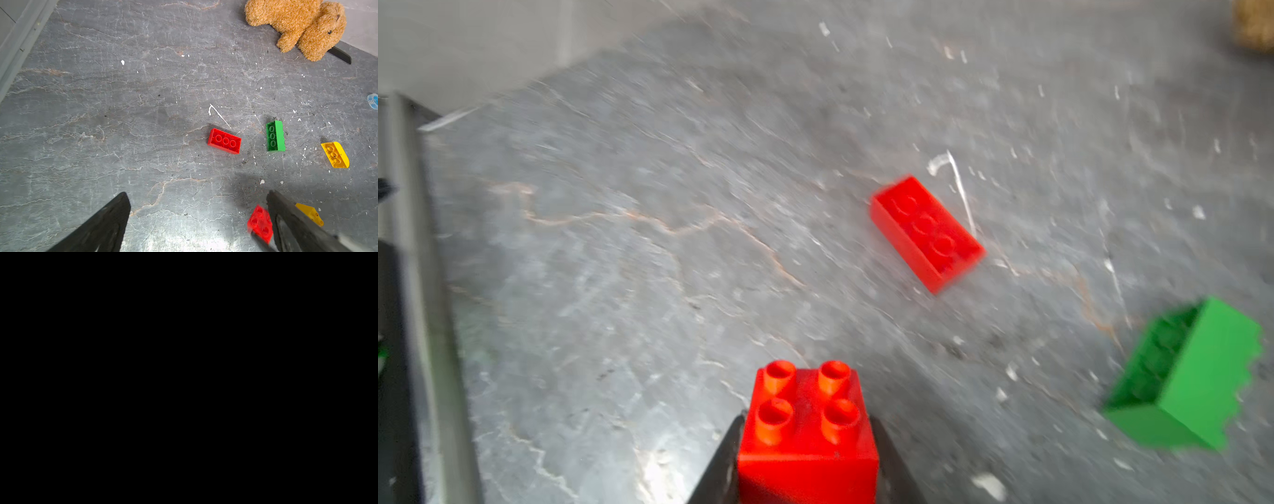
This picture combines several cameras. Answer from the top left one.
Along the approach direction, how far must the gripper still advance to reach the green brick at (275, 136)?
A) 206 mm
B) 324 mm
A)
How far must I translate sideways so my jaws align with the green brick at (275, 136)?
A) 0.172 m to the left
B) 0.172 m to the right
B)
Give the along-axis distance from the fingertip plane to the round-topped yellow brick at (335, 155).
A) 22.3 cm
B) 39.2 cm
A)
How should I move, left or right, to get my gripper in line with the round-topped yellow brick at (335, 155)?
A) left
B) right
B)
